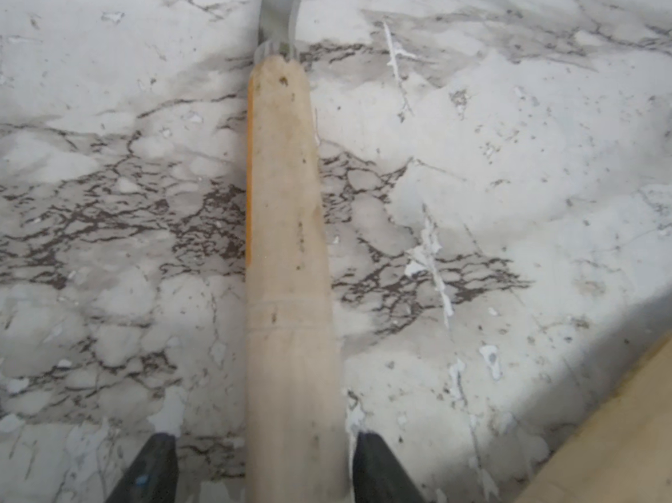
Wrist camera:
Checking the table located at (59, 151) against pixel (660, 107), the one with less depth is the table located at (59, 151).
